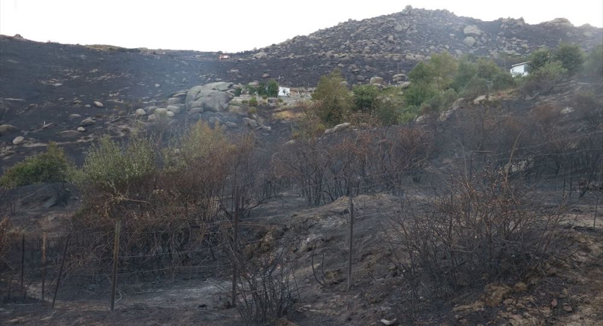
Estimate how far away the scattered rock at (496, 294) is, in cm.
717.6
